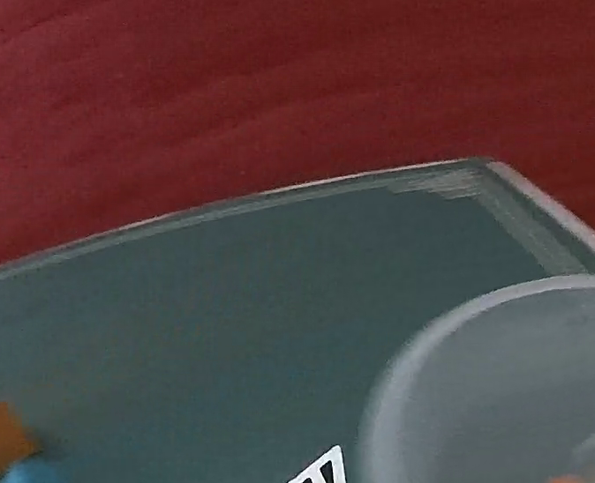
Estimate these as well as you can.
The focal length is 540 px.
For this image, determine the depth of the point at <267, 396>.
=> 0.279 meters
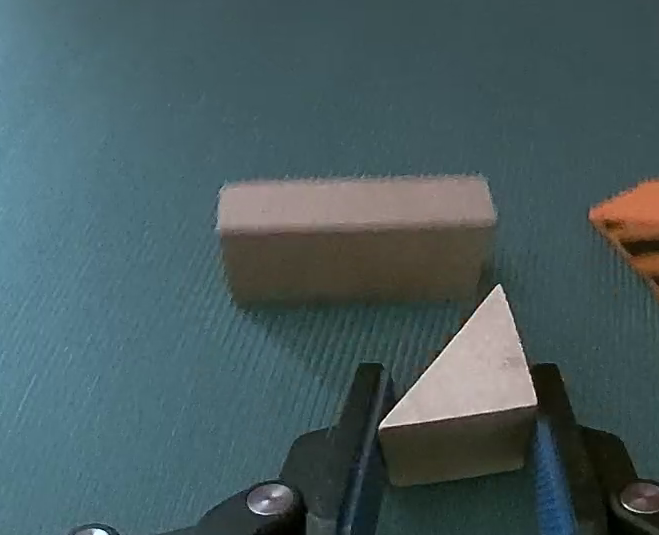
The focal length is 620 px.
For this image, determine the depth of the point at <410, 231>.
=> 0.130 meters
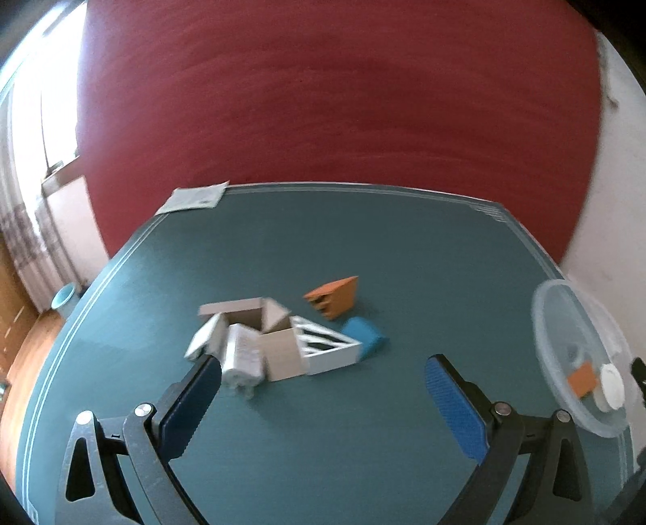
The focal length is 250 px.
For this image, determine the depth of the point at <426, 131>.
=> 0.440 meters
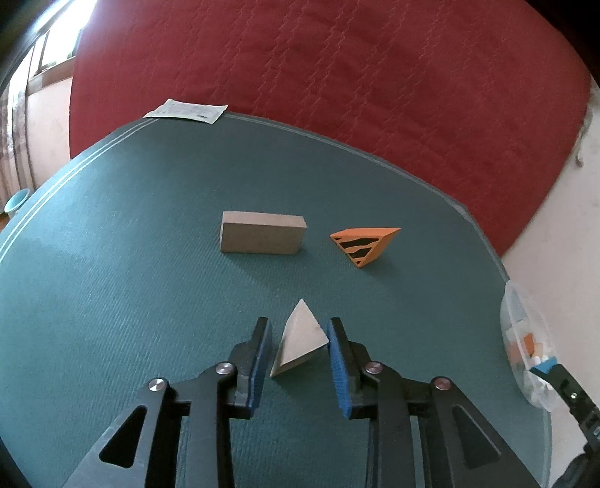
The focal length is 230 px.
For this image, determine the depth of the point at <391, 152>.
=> 0.491 meters
